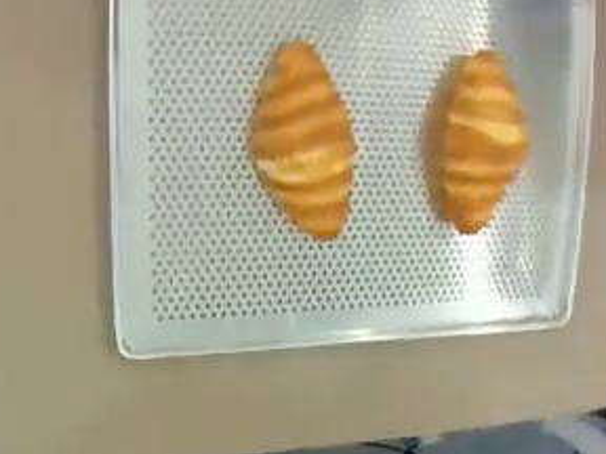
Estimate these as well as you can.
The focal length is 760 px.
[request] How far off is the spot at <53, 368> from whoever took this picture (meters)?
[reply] 0.547 meters
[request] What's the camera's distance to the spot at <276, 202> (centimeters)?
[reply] 56.8 centimeters
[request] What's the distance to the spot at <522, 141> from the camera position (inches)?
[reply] 22.9 inches
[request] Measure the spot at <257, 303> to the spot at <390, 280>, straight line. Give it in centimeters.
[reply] 11.2 centimeters
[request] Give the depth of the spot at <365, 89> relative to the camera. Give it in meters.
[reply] 0.585 meters
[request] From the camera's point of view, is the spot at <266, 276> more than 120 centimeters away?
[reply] No
